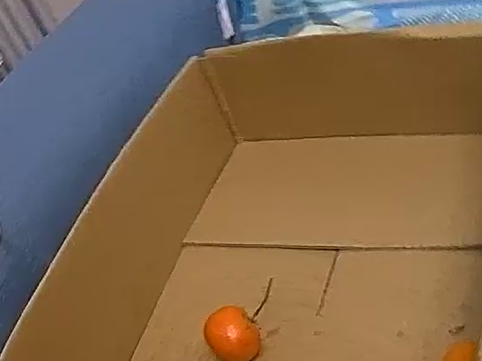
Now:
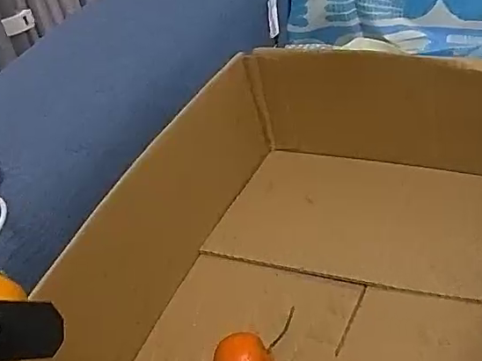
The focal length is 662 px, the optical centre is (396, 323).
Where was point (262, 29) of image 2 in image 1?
[215, 31]
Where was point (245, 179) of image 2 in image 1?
[217, 172]
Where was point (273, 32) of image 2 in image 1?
[226, 32]
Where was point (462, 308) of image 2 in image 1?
[427, 257]
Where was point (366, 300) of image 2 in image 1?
[339, 263]
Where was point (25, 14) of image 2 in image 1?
out of view
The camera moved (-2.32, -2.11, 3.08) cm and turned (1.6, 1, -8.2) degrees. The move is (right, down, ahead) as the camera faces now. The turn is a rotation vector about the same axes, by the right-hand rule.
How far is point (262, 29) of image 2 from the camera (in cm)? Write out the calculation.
Same point in image 1: (215, 31)
Lens distortion: too large to triangulate
Depth by eye ~ 67.1 cm
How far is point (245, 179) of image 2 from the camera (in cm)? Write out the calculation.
Same point in image 1: (217, 172)
Lens distortion: too large to triangulate
Depth by eye ~ 53.1 cm
